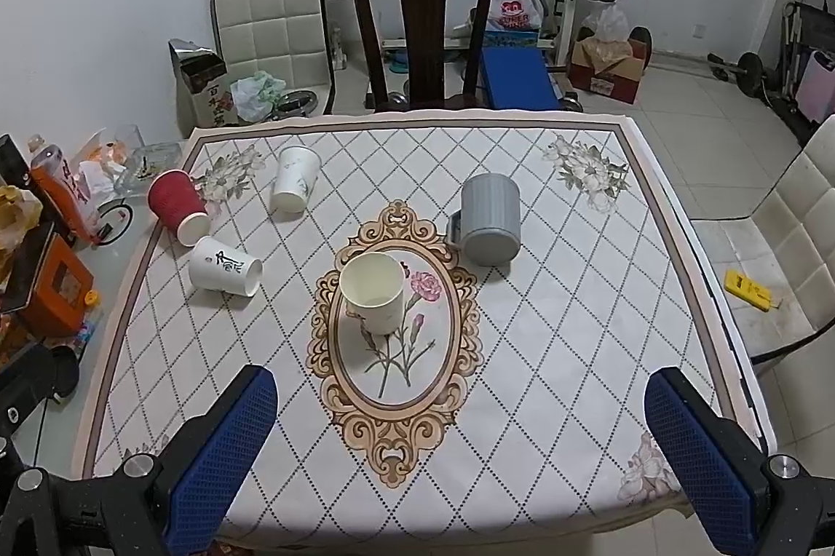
In image coordinates where x increases rightward, what sign, positive or negative, does the horizontal displacement from the white paper cup at (218, 264) to the grey mug have?
a: positive
b: negative
Answer:
a
Ignoring the half of the frame that the white paper cup at (218, 264) is missing from, which half remains to look at, left or right?
a: left
b: right
Answer:
a
